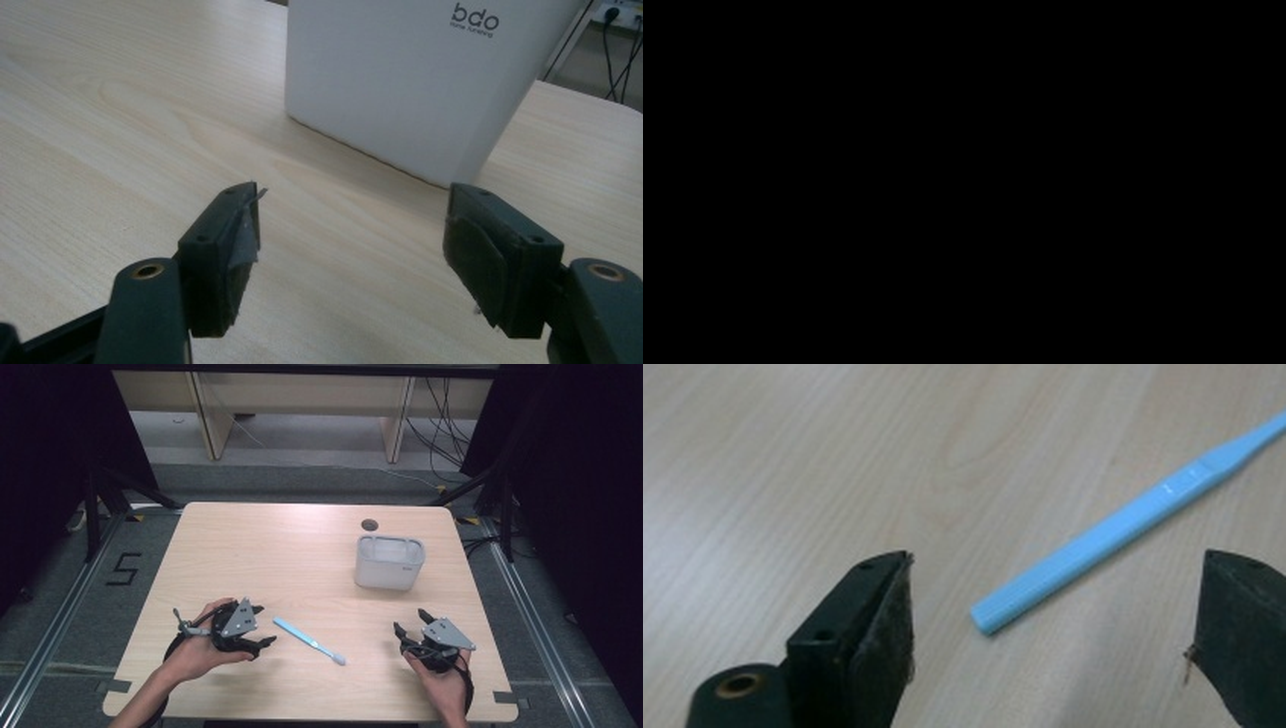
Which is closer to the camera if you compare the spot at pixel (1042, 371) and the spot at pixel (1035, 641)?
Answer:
The spot at pixel (1035, 641).
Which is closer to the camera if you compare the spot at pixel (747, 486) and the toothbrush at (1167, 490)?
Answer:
The toothbrush at (1167, 490).
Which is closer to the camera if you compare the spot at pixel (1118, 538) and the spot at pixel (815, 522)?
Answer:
The spot at pixel (1118, 538).
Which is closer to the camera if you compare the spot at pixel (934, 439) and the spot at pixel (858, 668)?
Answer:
The spot at pixel (858, 668).
